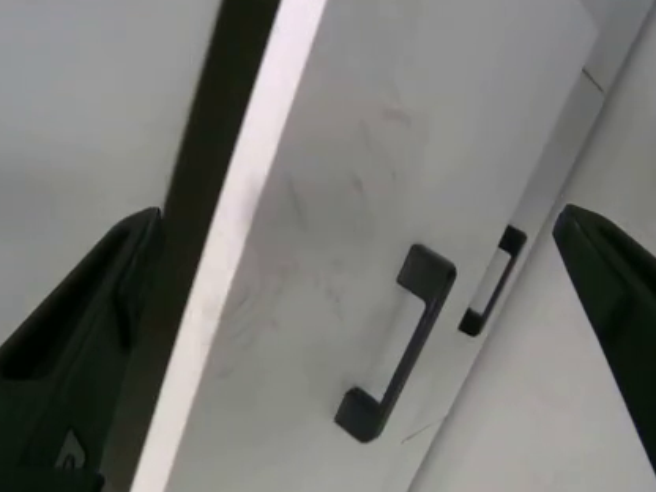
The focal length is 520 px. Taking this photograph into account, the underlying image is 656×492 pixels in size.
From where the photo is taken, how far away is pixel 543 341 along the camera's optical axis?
23.75 inches

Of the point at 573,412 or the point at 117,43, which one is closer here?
the point at 117,43

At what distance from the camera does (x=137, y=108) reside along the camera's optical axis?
15.0cm

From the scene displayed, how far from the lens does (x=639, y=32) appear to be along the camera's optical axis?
1.286ft

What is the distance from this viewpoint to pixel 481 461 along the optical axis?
637 millimetres

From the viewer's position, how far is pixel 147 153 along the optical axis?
0.158 meters

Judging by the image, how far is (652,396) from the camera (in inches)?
3.60

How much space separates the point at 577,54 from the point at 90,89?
300 mm

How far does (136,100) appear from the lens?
0.148 metres

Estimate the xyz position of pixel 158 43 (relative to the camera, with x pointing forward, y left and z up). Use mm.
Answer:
(146, 47, 56)

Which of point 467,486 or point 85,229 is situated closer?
point 85,229

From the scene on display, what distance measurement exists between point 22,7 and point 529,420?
637mm

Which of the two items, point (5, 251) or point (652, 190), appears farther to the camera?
point (652, 190)

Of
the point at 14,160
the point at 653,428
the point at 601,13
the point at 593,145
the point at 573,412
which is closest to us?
the point at 653,428

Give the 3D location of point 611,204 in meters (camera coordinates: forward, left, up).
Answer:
(0.568, -0.311, 0.045)

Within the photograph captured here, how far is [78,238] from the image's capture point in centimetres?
15.4

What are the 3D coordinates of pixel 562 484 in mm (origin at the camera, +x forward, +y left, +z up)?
(587, -271, -277)

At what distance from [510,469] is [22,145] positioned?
2.125ft

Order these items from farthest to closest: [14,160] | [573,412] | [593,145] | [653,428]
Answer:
[573,412]
[593,145]
[14,160]
[653,428]

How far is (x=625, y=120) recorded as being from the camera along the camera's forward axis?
17.48 inches

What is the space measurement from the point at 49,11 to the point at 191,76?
0.041 m
